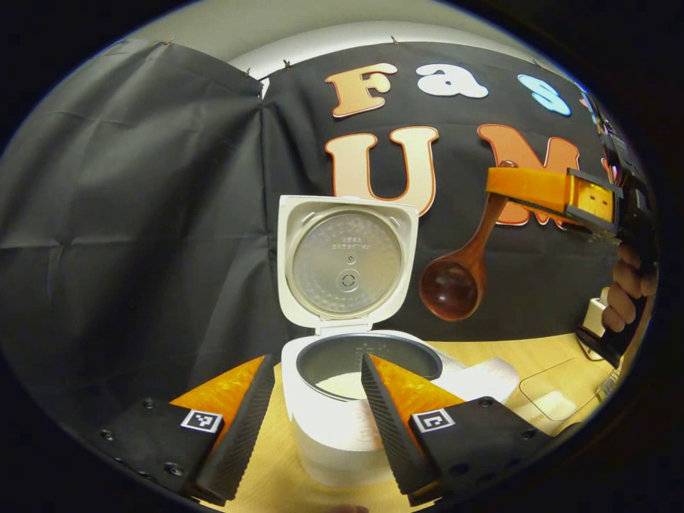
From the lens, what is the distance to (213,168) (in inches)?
22.95

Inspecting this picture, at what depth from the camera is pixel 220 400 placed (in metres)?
0.076

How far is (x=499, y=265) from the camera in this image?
0.489 metres

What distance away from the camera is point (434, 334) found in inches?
23.60

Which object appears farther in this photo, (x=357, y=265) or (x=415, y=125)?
(x=415, y=125)

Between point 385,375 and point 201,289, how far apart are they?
0.613 m

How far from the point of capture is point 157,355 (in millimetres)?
404

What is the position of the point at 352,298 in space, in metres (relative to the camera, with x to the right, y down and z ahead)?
(0.019, 0.086, 0.400)

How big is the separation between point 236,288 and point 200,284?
11.9 centimetres

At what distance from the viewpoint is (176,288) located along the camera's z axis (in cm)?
48.7

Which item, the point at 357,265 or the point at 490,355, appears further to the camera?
the point at 490,355

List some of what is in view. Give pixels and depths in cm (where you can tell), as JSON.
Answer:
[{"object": "rice cooker", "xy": [345, 420]}, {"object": "raised lid", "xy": [348, 260], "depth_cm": 38.0}, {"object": "table", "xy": [544, 356]}]

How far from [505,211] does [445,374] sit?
1.487ft

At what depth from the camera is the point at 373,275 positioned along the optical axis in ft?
1.324

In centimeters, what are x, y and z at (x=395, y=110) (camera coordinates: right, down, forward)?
(17.3, -48.5, 53.3)

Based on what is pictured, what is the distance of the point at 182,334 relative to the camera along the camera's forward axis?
0.488 m

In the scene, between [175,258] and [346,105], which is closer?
[175,258]

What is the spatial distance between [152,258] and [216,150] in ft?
1.442
